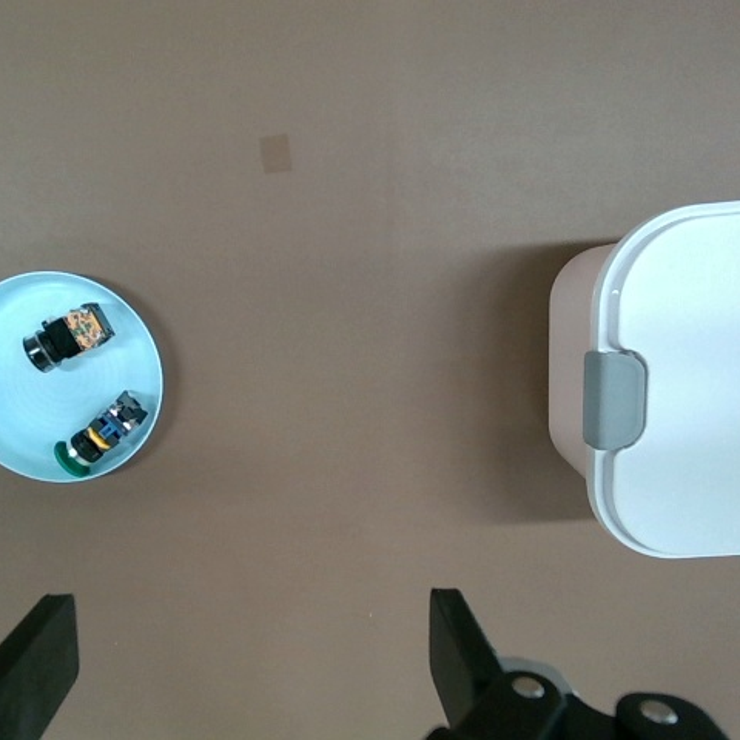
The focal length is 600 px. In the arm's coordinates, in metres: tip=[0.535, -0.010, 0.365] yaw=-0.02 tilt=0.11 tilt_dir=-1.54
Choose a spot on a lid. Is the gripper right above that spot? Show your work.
Lid: pixel (682, 389)
Spot straight below the gripper: (280, 362)
Error right in the picture ≈ 0.262 m
Error up in the picture ≈ 0.004 m
Picture right, in the arm's axes = (cos(yaw), sin(yaw)) = (cos(-0.02), sin(-0.02)) = (1.000, -0.020)
Picture up, in the arm's axes = (-sin(yaw), cos(yaw)) = (0.020, 1.000)
Move = error right × picture right + error up × picture up = 0.262 × (1.000, -0.020) + 0.004 × (0.020, 1.000) = (0.262, -0.001) m
Target = tip + move = (0.535, -0.010) + (0.262, -0.001) = (0.797, -0.011) m
Length of the move = √(0.262² + (-0.001)²) = 0.262 m
Lined up (within 0.02 m)? 0.262 ≥ 0.02, so no
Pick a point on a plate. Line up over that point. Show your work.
Plate: pixel (17, 409)
Spot straight below the gripper: (280, 362)
Error right in the picture ≈ -0.236 m
Error up in the picture ≈ -0.036 m
Picture right, in the arm's axes = (cos(yaw), sin(yaw)) = (cos(-0.02), sin(-0.02)) = (1.000, -0.020)
Picture up, in the arm's axes = (-sin(yaw), cos(yaw)) = (0.020, 1.000)
Move = error right × picture right + error up × picture up = -0.236 × (1.000, -0.020) + (-0.036) × (0.020, 1.000) = (-0.237, -0.031) m
Target = tip + move = (0.535, -0.010) + (-0.237, -0.031) = (0.298, -0.041) m
Length of the move = √((-0.237)² + (-0.031)²) = 0.239 m
Lined up before moving (within 0.02 m)? 0.239 ≥ 0.02, so no
